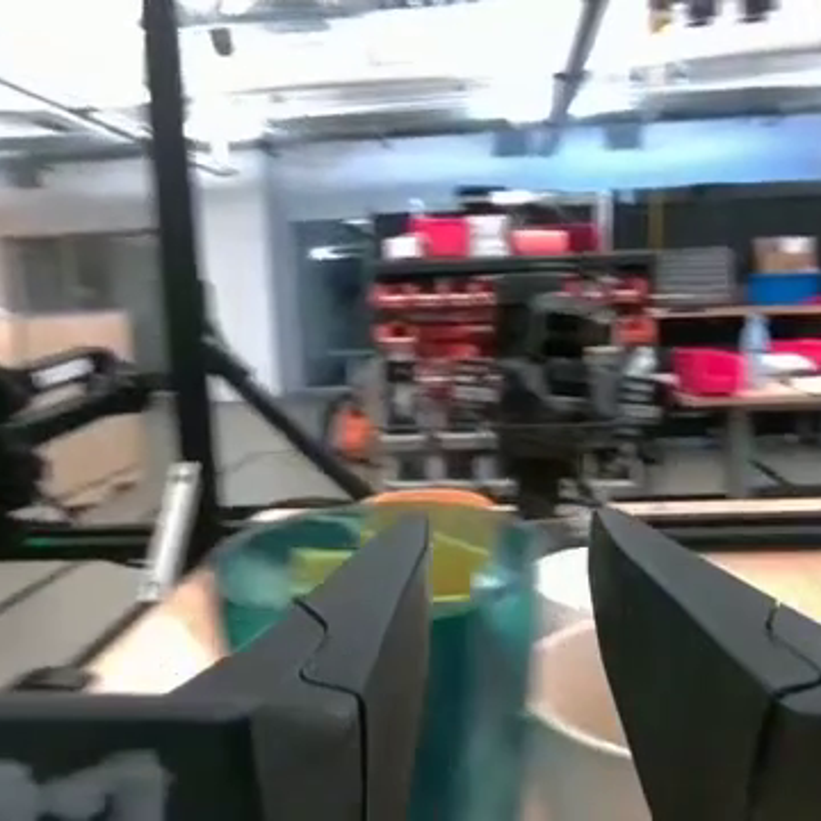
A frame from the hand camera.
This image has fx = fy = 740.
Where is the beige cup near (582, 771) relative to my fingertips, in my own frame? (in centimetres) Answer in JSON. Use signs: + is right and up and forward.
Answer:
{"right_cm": 2.9, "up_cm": -10.7, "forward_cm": 5.8}
